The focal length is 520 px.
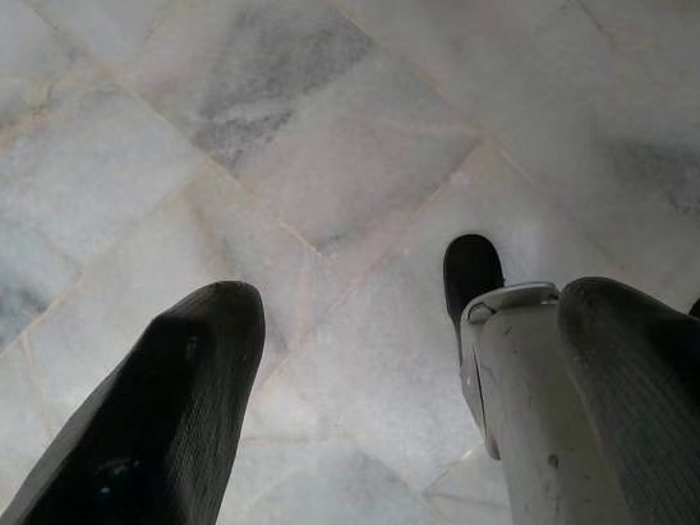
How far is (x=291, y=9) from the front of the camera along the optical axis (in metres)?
0.667

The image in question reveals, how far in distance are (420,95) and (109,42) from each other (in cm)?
42.0

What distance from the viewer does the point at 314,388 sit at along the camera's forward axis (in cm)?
67.7

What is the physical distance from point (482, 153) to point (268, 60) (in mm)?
298

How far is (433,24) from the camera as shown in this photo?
2.110ft

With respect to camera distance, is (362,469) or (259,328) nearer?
(259,328)

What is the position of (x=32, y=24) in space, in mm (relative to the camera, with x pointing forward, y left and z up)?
(718, 427, 320)

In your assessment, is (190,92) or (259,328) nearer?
(259,328)

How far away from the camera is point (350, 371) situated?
67.0 centimetres

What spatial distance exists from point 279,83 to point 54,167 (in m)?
0.329

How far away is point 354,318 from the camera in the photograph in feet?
2.190

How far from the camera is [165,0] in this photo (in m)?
0.690

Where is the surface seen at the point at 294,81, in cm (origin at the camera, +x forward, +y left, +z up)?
(67.0, 7.0, 23.2)

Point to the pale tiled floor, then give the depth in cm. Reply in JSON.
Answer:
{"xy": [280, 150], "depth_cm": 67.5}

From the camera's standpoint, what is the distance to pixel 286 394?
683 millimetres

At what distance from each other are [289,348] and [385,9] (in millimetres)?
448

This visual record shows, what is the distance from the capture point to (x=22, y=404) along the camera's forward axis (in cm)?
73.9
